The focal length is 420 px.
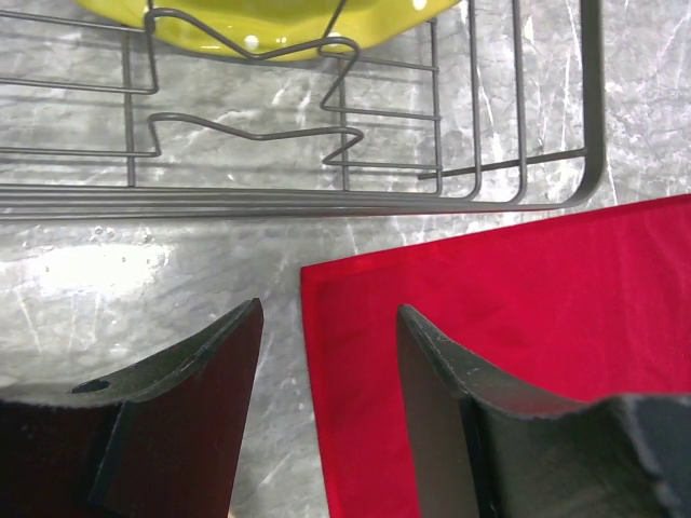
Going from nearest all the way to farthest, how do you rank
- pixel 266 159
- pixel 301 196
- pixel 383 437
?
pixel 301 196, pixel 266 159, pixel 383 437

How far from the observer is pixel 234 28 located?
8.54 inches

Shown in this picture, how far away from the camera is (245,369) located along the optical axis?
0.128 meters

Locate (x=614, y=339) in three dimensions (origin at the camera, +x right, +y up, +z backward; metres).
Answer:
(0.218, -0.062, -0.336)

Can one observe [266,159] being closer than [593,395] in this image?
Yes

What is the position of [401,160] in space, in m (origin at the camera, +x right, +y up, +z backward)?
(0.037, 0.065, -0.273)

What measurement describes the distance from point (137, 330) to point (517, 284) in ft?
0.815

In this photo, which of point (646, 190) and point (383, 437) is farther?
point (646, 190)

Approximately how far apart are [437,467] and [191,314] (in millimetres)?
177

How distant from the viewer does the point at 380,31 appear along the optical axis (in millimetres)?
221

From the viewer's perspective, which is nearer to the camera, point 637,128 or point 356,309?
point 356,309

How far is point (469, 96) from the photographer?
291mm

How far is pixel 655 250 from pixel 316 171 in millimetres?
301

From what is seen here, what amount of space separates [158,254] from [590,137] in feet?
0.704

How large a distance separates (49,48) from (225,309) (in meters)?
0.157

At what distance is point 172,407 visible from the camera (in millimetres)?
75

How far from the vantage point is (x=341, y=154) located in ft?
0.827

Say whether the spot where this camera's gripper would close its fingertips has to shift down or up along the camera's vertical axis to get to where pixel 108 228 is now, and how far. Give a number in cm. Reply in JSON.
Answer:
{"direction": "up", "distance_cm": 3.5}

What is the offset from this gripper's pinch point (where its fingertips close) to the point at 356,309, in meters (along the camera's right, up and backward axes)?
(0.014, -0.012, -0.111)

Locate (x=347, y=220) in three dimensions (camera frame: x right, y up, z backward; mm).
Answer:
(2, 25, -260)

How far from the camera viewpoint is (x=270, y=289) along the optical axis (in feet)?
0.798

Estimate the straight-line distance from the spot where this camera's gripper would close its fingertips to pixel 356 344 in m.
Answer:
0.117

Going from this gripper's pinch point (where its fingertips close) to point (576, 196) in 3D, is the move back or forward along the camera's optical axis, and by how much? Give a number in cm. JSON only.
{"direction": "forward", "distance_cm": 2.8}

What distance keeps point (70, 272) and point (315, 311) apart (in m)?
0.129

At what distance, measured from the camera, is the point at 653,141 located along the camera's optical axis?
0.356 m

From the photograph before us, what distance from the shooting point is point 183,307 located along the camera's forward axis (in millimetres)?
227

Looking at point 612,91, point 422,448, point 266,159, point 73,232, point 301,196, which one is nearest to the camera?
point 422,448
